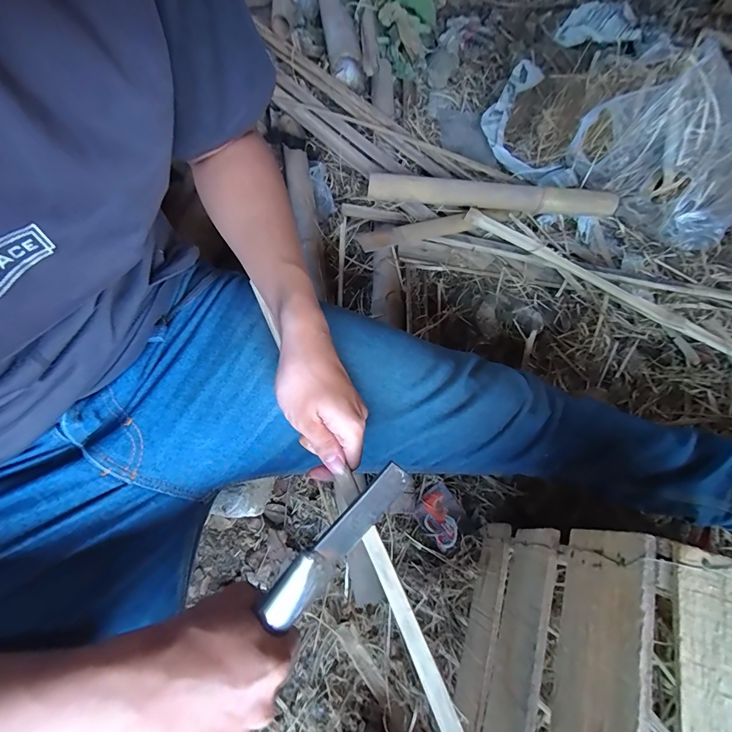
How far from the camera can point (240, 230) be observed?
0.34 meters

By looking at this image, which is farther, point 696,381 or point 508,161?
point 508,161

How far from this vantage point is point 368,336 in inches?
15.25

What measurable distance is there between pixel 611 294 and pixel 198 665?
727 millimetres

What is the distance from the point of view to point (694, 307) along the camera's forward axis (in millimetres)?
611

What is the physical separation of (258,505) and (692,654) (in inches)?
16.78

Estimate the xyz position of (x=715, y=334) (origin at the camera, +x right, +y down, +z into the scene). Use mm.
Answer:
(562, -51, 589)

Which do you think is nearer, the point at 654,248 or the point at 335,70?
the point at 654,248

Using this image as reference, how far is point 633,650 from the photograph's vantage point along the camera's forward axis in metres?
0.20

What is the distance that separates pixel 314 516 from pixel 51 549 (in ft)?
1.05

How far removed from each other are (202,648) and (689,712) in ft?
0.92

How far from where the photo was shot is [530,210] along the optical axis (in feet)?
2.23

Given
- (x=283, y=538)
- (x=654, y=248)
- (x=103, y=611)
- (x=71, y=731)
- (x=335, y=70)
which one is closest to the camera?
(x=71, y=731)

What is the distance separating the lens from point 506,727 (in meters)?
0.31

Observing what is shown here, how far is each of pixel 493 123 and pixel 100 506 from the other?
993mm

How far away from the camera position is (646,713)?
188mm

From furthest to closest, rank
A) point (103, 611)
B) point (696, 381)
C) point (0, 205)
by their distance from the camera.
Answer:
point (696, 381), point (103, 611), point (0, 205)

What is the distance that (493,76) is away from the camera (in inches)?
36.89

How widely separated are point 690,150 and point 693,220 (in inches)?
4.35

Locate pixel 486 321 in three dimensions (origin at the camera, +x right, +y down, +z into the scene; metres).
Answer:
(0.210, -0.077, 0.642)

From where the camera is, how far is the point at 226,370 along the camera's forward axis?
34.5cm

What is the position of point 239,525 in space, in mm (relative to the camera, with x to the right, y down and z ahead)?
(-183, 230, 530)

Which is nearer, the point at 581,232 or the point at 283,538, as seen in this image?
the point at 283,538
